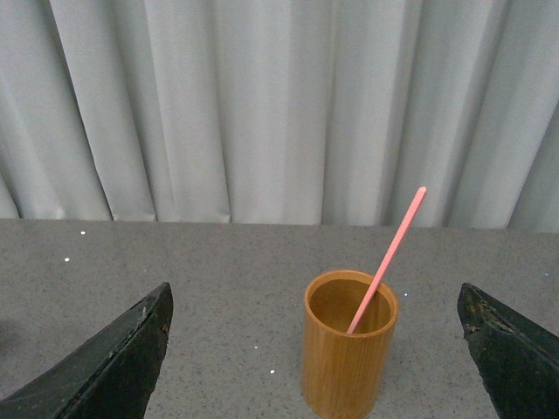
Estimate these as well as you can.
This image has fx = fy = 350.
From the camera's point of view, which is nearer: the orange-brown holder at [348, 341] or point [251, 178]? orange-brown holder at [348, 341]
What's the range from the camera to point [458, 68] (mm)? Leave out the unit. 524
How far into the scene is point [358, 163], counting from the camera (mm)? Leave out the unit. 611
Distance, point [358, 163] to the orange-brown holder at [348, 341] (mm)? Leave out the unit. 390
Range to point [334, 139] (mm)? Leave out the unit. 605
